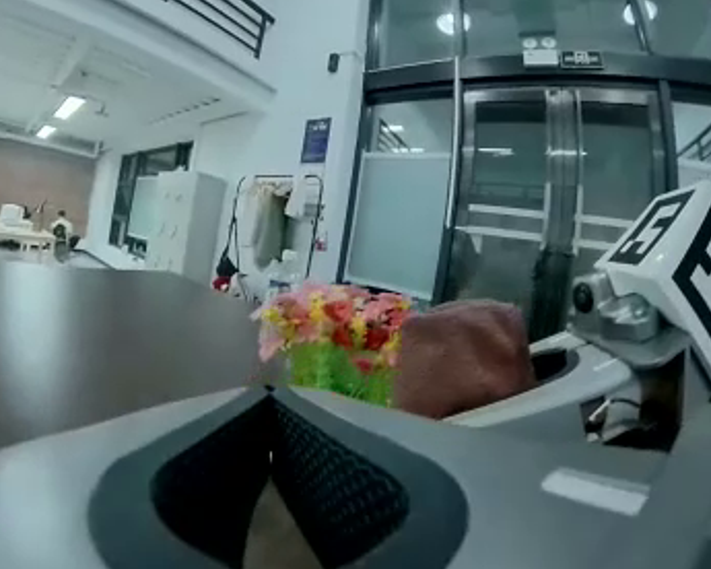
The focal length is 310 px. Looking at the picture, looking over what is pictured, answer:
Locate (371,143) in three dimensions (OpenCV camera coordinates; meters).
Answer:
(0.215, -1.425, 3.027)

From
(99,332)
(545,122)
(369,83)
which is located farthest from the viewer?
(369,83)

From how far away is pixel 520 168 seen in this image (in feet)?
7.869

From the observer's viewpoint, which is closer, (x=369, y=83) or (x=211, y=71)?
(x=211, y=71)

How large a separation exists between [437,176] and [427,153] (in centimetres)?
24.7

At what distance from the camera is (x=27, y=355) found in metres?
0.289

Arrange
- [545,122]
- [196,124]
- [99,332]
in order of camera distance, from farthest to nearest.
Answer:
[196,124] → [545,122] → [99,332]

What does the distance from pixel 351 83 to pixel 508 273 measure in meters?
2.205

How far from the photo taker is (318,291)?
260mm

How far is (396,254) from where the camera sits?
9.627ft

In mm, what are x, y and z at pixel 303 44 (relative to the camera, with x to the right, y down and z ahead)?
(-440, -2662, 2837)

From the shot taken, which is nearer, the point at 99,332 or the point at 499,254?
the point at 99,332

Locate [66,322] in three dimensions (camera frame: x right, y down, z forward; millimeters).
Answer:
(-536, 95, 434)

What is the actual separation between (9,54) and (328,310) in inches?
178.60

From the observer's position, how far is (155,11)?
1.603 meters

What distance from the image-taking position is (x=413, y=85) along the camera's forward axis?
105.58 inches

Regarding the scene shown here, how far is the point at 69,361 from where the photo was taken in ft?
1.079

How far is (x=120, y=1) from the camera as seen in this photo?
1331mm

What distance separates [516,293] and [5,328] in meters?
2.817

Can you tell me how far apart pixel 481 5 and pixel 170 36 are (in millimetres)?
3071

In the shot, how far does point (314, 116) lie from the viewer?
282.1 centimetres

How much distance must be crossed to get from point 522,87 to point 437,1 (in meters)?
1.462

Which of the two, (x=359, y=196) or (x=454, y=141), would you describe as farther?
(x=359, y=196)
